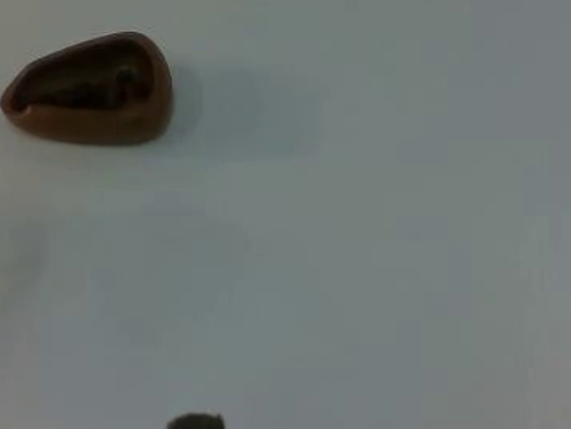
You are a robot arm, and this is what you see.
Operator: Give the depth of the cup @ (88, 92) relative to the camera. Reply in plain English.
Robot: Roughly 53.9cm.
Operator: The surface at (533, 142): more than 30cm from the lens or not? Return a boolean.
Robot: True
Operator: what depth is the surface at (97, 65) at
Reply in plain English.
Robot: 54.7cm.
Operator: How much distance separates the camera from the surface at (212, 3)? Reply in plain English.
Robot: 61.9cm from the camera.
Operator: What depth does the camera see the surface at (487, 134) at? Reply in plain English.
Robot: 53.7cm.
Operator: Let me know the depth of the surface at (218, 401). Reply in plain English.
Robot: About 43.2cm from the camera.
Operator: camera to the surface at (530, 237) distance pls
Reply in plain English.
Robot: That's 48.9cm.
Operator: Between the surface at (218, 401) and the cup @ (88, 92), how far is it? Reply in plain English.
Robot: 20.2cm
